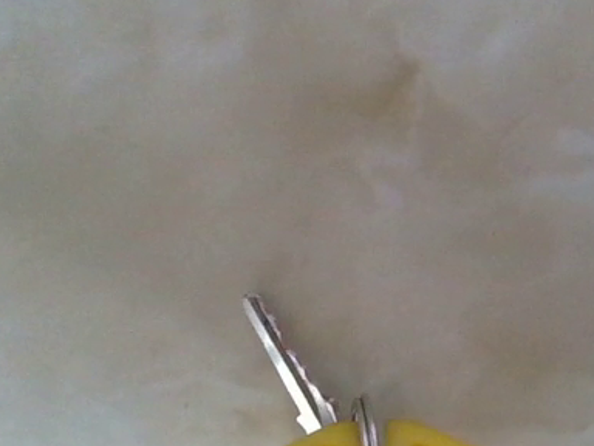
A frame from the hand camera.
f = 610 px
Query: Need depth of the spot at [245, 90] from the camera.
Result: about 0.093 m
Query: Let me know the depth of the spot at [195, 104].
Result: about 0.095 m
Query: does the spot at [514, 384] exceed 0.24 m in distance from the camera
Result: no
